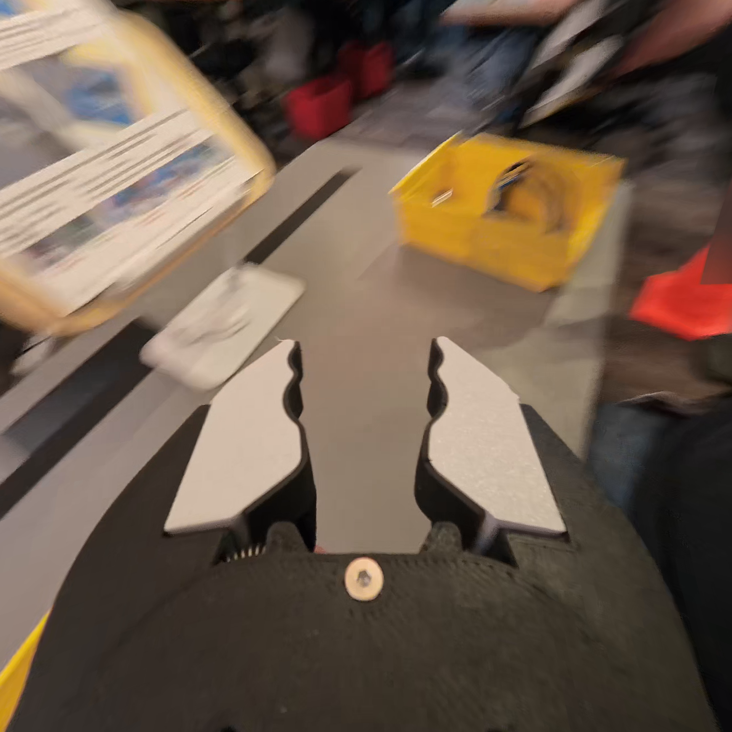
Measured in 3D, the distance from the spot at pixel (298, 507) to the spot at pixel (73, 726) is 0.043 metres.
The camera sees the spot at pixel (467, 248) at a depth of 0.513 metres.
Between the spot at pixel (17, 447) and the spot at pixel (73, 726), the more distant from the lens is the spot at pixel (17, 447).
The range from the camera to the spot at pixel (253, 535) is 0.065 metres.
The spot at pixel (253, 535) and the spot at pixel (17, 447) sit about 0.581 metres from each other.
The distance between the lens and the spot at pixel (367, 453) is 0.373 metres.
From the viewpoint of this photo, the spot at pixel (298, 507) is 0.074 metres away.
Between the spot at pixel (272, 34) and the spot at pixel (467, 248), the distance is 4.054 metres.
